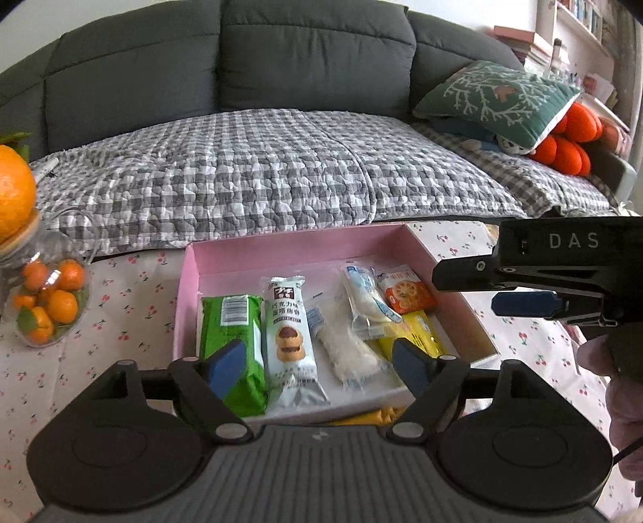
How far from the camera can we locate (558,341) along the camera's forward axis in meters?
0.268

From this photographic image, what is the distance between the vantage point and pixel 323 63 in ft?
2.180

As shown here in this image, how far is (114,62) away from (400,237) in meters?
0.898

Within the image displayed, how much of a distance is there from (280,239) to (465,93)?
67.2cm

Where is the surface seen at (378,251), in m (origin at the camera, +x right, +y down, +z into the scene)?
(0.073, -0.026, 0.356)

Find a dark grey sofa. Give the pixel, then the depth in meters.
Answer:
[314, 60], 0.658 meters

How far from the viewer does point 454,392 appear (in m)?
0.075

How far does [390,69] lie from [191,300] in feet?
2.771

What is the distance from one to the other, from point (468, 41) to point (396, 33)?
31.7 cm

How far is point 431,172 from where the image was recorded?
440 mm

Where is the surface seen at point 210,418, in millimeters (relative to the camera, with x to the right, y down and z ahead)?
(-26, 35, 63)

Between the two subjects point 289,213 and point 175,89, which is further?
point 175,89

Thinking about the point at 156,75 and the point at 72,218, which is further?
the point at 156,75

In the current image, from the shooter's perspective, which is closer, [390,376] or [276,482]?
[276,482]

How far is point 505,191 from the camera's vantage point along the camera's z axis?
486mm

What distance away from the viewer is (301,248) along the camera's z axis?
330mm

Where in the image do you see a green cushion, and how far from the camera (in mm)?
(498, 97), 543 mm

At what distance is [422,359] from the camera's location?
4.18 inches

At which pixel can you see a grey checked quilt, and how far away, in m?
(261, 177), 0.374 m

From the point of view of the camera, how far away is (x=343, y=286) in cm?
28.3
